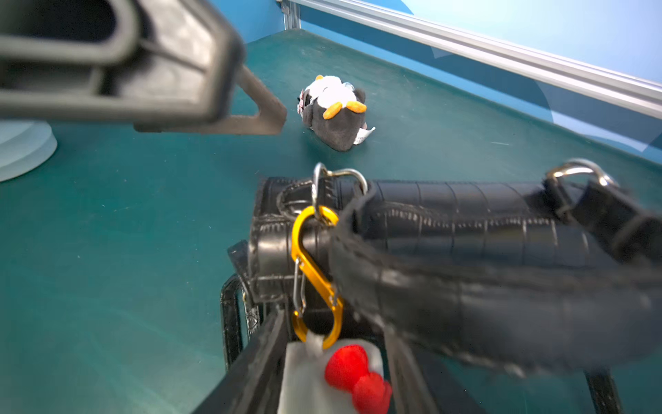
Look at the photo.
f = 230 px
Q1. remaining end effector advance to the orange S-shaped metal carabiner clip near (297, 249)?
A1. 2.1 cm

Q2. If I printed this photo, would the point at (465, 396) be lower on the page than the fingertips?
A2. yes

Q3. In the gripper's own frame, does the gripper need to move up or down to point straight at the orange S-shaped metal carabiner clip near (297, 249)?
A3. up

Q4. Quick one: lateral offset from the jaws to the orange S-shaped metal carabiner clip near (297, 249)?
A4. left 1.5 cm

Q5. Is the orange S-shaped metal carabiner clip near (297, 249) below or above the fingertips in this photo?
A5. above

